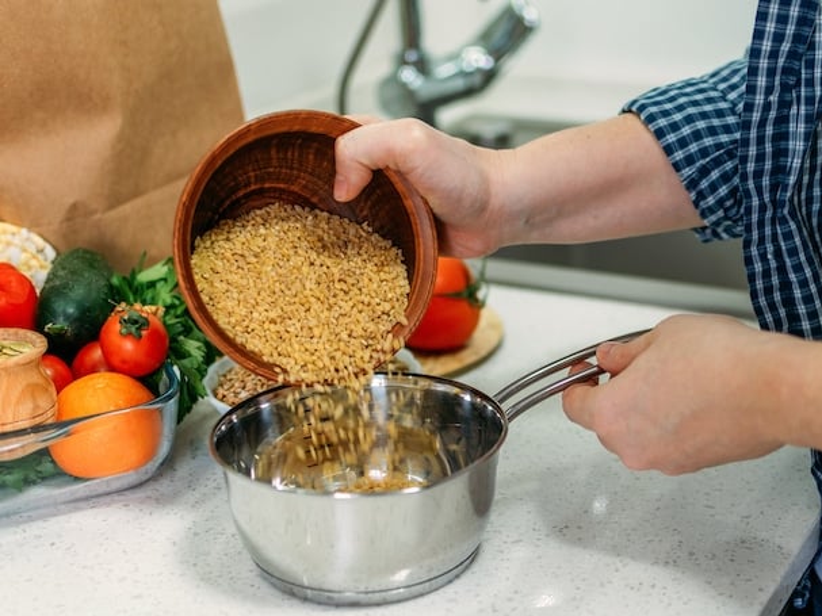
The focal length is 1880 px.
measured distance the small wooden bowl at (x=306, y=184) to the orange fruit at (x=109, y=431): 19cm
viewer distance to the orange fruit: 107cm
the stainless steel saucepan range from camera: 97cm
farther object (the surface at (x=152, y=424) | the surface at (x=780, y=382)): the surface at (x=152, y=424)
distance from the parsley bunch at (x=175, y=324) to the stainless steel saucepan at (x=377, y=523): 27cm
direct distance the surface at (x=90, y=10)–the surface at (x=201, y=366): 23cm
